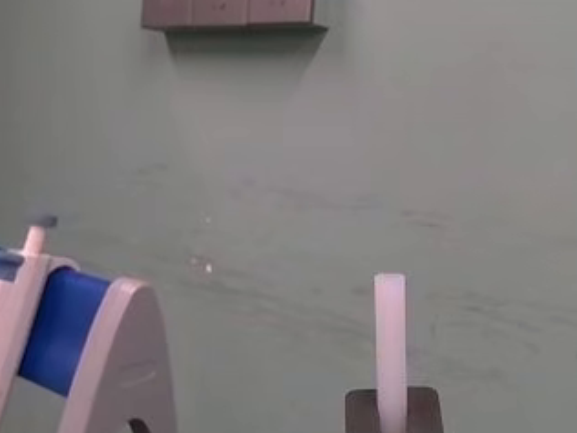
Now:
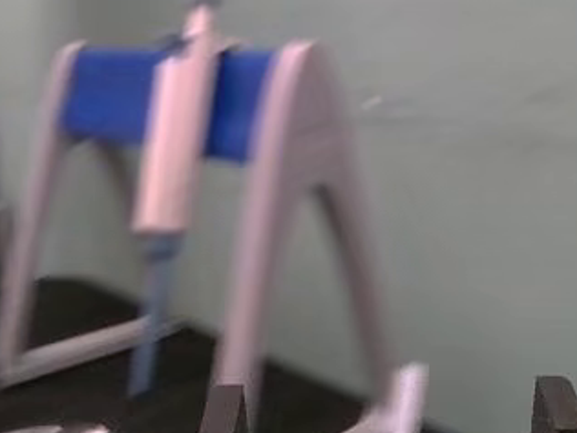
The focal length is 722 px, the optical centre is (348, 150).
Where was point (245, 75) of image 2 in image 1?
[71, 301]
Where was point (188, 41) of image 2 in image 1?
[16, 262]
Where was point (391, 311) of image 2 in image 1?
out of view
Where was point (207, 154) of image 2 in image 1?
[21, 374]
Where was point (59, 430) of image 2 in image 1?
out of view
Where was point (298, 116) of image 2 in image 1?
[119, 356]
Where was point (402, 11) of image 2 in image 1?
[247, 189]
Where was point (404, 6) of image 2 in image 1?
[250, 184]
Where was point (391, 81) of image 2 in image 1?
[230, 253]
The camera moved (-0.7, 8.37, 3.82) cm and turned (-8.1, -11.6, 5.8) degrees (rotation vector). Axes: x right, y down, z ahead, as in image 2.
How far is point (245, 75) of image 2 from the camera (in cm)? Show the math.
In image 1: (71, 301)
Lens distortion: small
With the camera's turn undone = (71, 301) rotated by (8.1, 11.6, -5.8) degrees = (243, 210)
Parallax in y = 210 - 75 = 135 px
Pixels from centre = 210 - 150 = 60 px
Depth = (focal length × move down - pixels from centre × move ahead) / parallax = (722 × 8.37 - 60 × 3.82) / 135 = (6043.14 - 229.2) / 135 = 5813.94 / 135 = 43.1 cm
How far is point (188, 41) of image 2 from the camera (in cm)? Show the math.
In image 1: (16, 262)
Lens distortion: small
With the camera's turn undone = (16, 262) rotated by (8.1, 11.6, -5.8) degrees = (190, 178)
Parallax in y = 178 - 41 = 137 px
Pixels from centre = 178 - 150 = 28 px
Depth = (focal length × move down - pixels from centre × move ahead) / parallax = (722 × 8.37 - 28 × 3.82) / 137 = (6043.14 - 106.96) / 137 = 5936.18 / 137 = 43.3 cm
